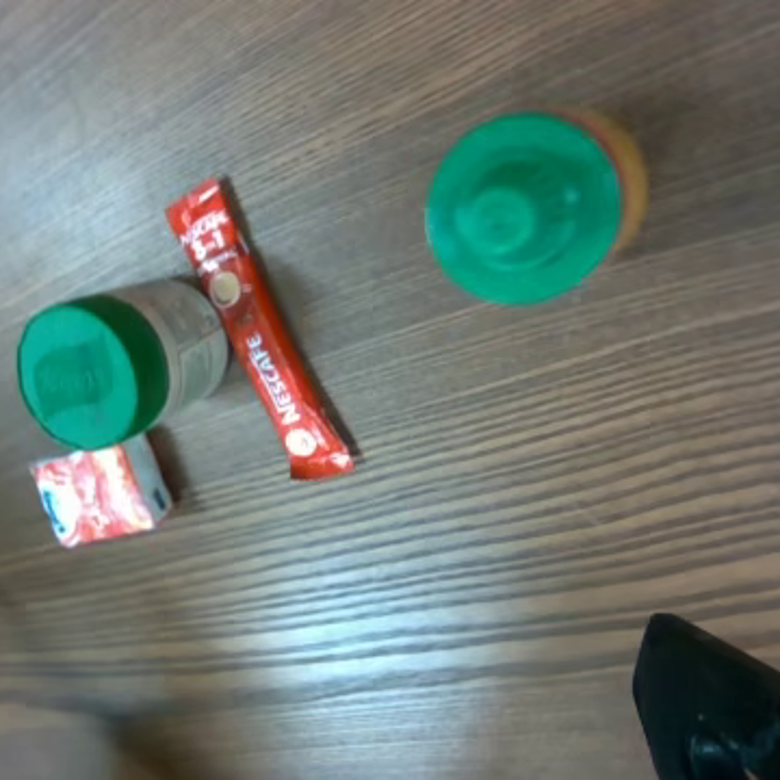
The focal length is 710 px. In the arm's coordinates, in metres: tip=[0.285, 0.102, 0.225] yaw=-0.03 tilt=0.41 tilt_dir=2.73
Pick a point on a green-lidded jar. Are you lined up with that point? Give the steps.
Green-lidded jar: pixel (89, 371)
Going straight down, the gripper lands at: (503, 330)
Offset right in the image ≈ -0.158 m
Offset up in the image ≈ -0.016 m
Image right, in the arm's axes = (cos(yaw), sin(yaw)) = (cos(-0.03), sin(-0.03)) = (1.000, -0.030)
Image up, in the arm's axes = (-sin(yaw), cos(yaw)) = (0.030, 1.000)
Move = offset right × image right + offset up × image up = -0.158 × (1.000, -0.030) + (-0.016) × (0.030, 1.000) = (-0.158, -0.011) m
Goal = tip + move = (0.285, 0.102) + (-0.158, -0.011) = (0.127, 0.091) m
Distance to move = √((-0.158)² + (-0.011)²) = 0.158 m
Lined up (within 0.02 m)? 0.158 ≥ 0.02, so no
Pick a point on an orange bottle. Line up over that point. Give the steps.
Orange bottle: pixel (531, 206)
Going straight down, the gripper lands at: (503, 330)
Offset right in the image ≈ 0.019 m
Offset up in the image ≈ 0.056 m
Image right, in the arm's axes = (cos(yaw), sin(yaw)) = (cos(-0.03), sin(-0.03)) = (1.000, -0.030)
Image up, in the arm's axes = (-sin(yaw), cos(yaw)) = (0.030, 1.000)
Move = offset right × image right + offset up × image up = 0.019 × (1.000, -0.030) + 0.056 × (0.030, 1.000) = (0.021, 0.055) m
Goal = tip + move = (0.285, 0.102) + (0.021, 0.055) = (0.306, 0.157) m
Distance to move = √(0.021² + 0.055²) = 0.059 m
Lined up before moving (within 0.02 m)? 0.059 ≥ 0.02, so no
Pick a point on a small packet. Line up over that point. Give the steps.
Small packet: pixel (98, 497)
Going straight down, the gripper lands at: (503, 330)
Offset right in the image ≈ -0.205 m
Offset up in the image ≈ -0.106 m
Image right, in the arm's axes = (cos(yaw), sin(yaw)) = (cos(-0.03), sin(-0.03)) = (1.000, -0.030)
Image up, in the arm's axes = (-sin(yaw), cos(yaw)) = (0.030, 1.000)
Move = offset right × image right + offset up × image up = -0.205 × (1.000, -0.030) + (-0.106) × (0.030, 1.000) = (-0.208, -0.100) m
Goal = tip + move = (0.285, 0.102) + (-0.208, -0.100) = (0.077, 0.002) m
Distance to move = √((-0.208)² + (-0.100)²) = 0.231 m
Lined up before moving (within 0.02 m)? 0.231 ≥ 0.02, so no
